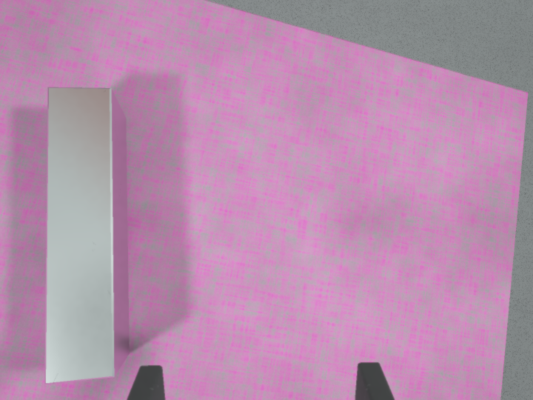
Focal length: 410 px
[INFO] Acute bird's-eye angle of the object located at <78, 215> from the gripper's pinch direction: 87°
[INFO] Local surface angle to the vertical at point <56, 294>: 90°
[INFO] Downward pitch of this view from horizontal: 77°
